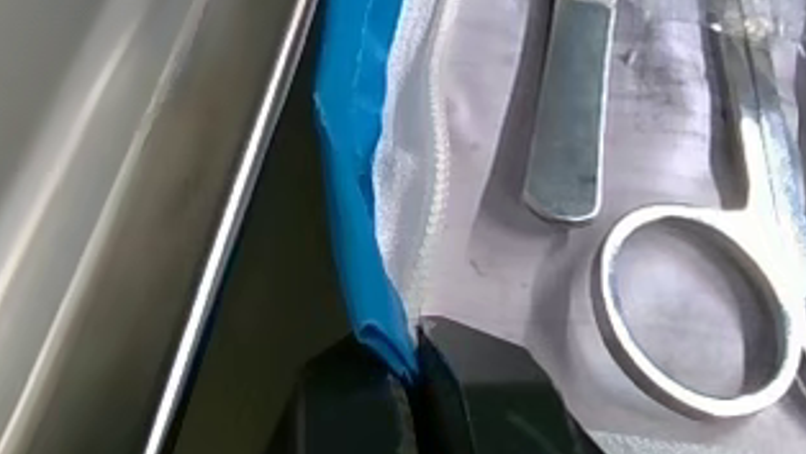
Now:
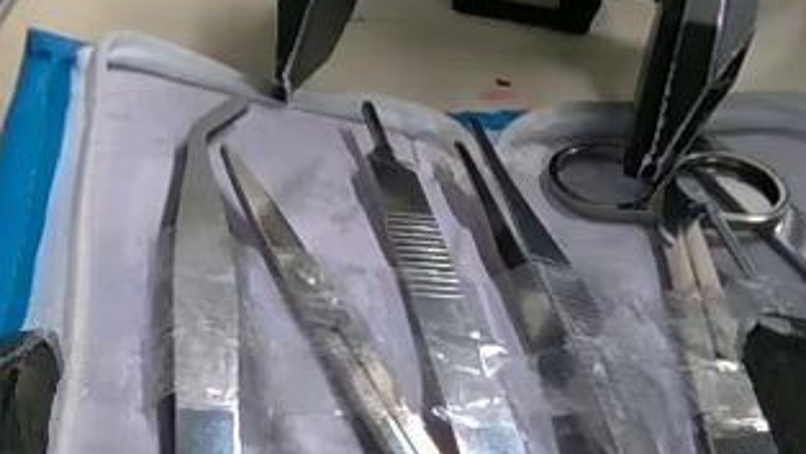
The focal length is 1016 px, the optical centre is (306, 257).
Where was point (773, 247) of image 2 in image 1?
out of view
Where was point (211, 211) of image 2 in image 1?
out of view
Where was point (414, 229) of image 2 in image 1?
out of view
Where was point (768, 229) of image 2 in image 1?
out of view
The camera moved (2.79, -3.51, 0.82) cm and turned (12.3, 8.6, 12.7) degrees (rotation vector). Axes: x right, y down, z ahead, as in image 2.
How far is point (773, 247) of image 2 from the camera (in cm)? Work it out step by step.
Same point in image 1: out of view, so can't triangulate
Estimated depth ≈ 19.3 cm
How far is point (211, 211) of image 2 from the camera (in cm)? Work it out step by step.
Same point in image 1: out of view, so can't triangulate
Estimated depth ≈ 17.6 cm
